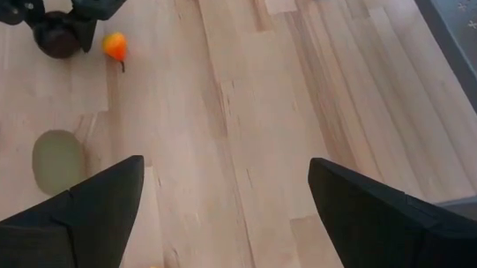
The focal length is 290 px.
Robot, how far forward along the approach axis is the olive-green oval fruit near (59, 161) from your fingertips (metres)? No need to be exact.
0.16 metres.
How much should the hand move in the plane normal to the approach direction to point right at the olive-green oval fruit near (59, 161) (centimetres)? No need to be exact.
Left: 16 centimetres and down: 9 centimetres.
